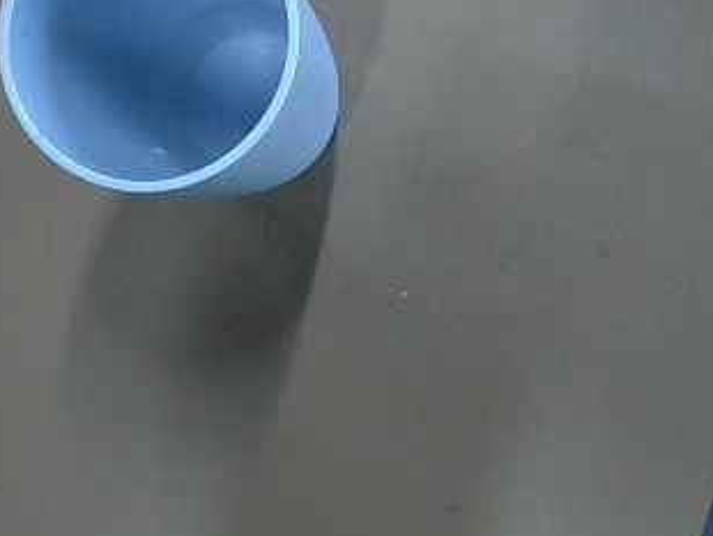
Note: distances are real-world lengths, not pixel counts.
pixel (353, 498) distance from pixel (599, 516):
8.3 centimeters
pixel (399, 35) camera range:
36.4 centimeters
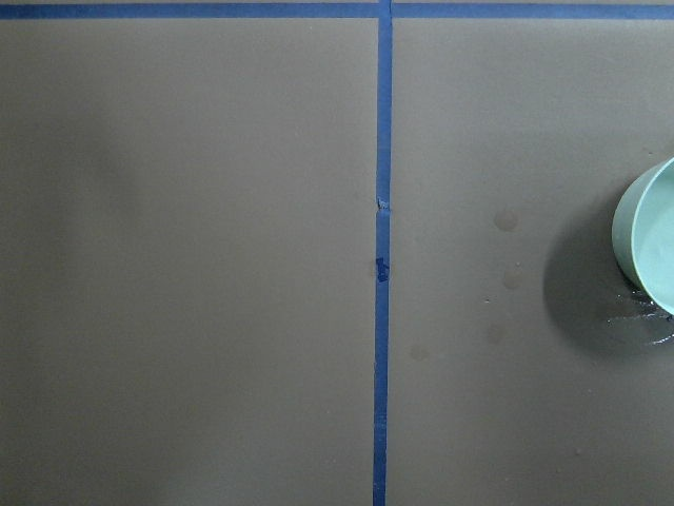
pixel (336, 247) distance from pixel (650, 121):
23.6 centimeters
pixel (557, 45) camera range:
33.5 centimeters
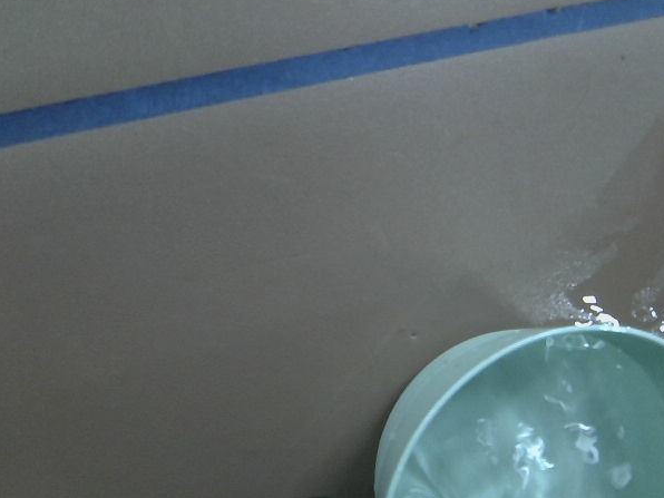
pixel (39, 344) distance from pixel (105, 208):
4.6 centimeters
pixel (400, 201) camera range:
17.7 centimeters
